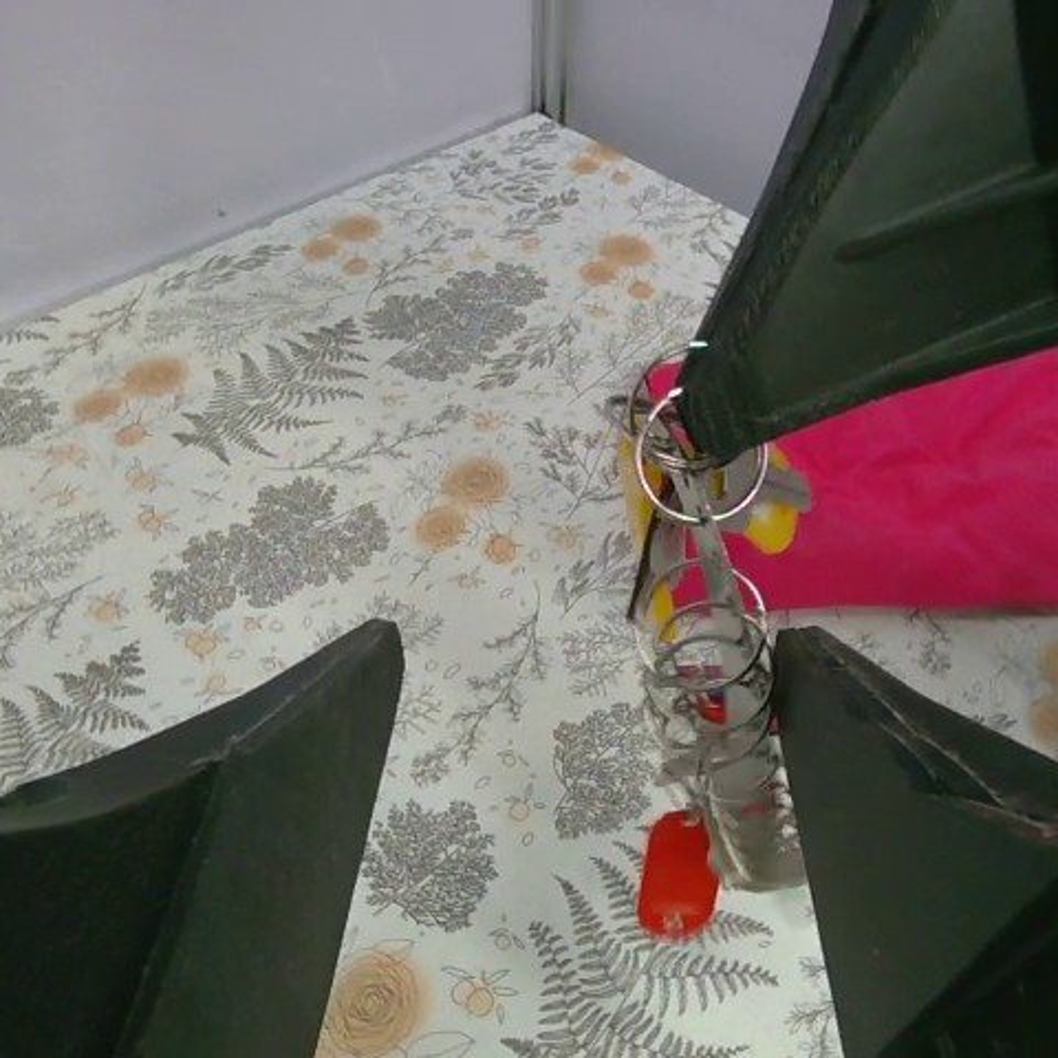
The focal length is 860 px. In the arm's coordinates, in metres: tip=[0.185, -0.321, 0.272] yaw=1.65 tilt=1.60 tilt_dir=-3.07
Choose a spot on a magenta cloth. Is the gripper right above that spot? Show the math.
Magenta cloth: pixel (964, 494)
Going straight down, the gripper lands at: (539, 1010)
Error right in the picture ≈ 0.245 m
Error up in the picture ≈ 0.278 m
Picture right, in the arm's axes = (cos(yaw), sin(yaw)) = (cos(1.65), sin(1.65)) = (-0.079, 0.997)
Picture up, in the arm's axes = (-sin(yaw), cos(yaw)) = (-0.997, -0.079)
Move = error right · picture right + error up · picture up = 0.245 · (-0.079, 0.997) + 0.278 · (-0.997, -0.079) = (-0.297, 0.222) m
Target = tip + move = (0.185, -0.321) + (-0.297, 0.222) = (-0.112, -0.099) m
Length of the move = √((-0.297)² + 0.222²) = 0.371 m
Lined up (within 0.02 m)? 0.371 ≥ 0.02, so no
